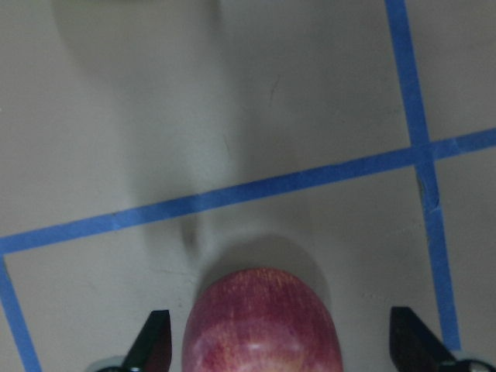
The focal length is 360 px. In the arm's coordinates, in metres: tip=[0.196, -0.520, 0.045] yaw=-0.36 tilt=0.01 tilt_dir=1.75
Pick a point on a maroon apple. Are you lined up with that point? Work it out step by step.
Maroon apple: at (259, 321)
Going straight down, the gripper lands at: (277, 316)
Offset right in the image ~ -0.008 m
Offset up in the image ~ 0.005 m
Image right, in the arm's axes = (cos(yaw), sin(yaw)) = (cos(-0.36), sin(-0.36)) = (0.936, -0.352)
Image up, in the arm's axes = (-sin(yaw), cos(yaw)) = (0.352, 0.936)
Move = offset right * image right + offset up * image up = -0.008 * (0.936, -0.352) + 0.005 * (0.352, 0.936) = (-0.006, 0.007) m
New position = tip + move = (0.196, -0.520) + (-0.006, 0.007) = (0.190, -0.513) m
Distance to move = sqrt((-0.006)**2 + 0.007**2) = 0.009 m
Lined up (within 0.02 m)? 0.009 < 0.02, so yes
